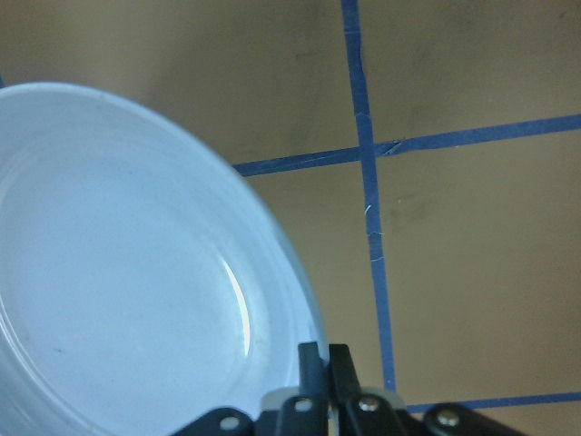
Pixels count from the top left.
Question: Depth of the blue plate seen at 136,273 from the viewer (m)? Just the number.
Answer: 0.202

Question: Between the surface at 469,307 and the blue plate seen at 136,273, how far is it (m)? Just the number.
Answer: 0.254

Question: I need the actual distance from the surface at 415,218 to the surface at 202,20, not the on-screen one. In m, please. Just the number.
Answer: 0.196

Question: How far back from the lens is the surface at 202,20 (m)? Just the number.
Answer: 0.266

Question: What's the spatial distance between the surface at 428,284 and the surface at 310,21 (m)? Just the number.
Answer: 0.208

Question: Can you tell how far the surface at 310,21 is from the camera (m)? Just the number.
Answer: 0.262

Question: Estimate how far from the lens the surface at 428,284 is. In m, please. Just the number.
Answer: 0.327

